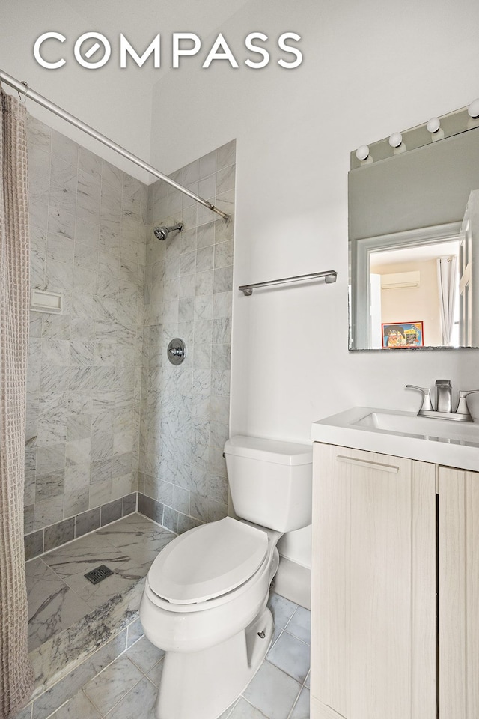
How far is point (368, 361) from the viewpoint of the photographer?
1205mm

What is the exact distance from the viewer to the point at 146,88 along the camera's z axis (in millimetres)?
2086

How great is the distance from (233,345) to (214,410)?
364 millimetres

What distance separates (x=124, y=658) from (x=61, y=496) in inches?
32.5

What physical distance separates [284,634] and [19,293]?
5.10 ft

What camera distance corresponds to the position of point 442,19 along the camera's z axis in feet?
3.60

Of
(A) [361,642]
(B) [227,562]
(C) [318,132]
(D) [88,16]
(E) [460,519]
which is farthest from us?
(D) [88,16]

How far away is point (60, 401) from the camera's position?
1.64m

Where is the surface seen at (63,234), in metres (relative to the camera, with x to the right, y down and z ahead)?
(-0.94, -0.67, 1.65)

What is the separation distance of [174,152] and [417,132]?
4.75 feet

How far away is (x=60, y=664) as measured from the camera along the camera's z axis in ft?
3.32

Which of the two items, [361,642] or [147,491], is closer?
[361,642]

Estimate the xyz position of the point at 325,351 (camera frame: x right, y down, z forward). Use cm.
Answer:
(36, -3, 131)

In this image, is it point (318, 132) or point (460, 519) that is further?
point (318, 132)

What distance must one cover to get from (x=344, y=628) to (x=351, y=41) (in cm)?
209

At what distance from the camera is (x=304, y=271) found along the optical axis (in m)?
1.38

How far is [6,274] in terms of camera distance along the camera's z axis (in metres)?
0.88

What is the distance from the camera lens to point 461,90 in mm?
1058

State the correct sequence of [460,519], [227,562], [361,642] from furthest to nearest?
[227,562]
[361,642]
[460,519]

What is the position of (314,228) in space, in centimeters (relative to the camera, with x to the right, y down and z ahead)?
(33, -58, 136)

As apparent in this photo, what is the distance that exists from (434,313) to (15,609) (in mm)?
1589

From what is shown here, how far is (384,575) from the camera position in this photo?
28.4 inches

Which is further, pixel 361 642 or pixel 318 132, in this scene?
pixel 318 132
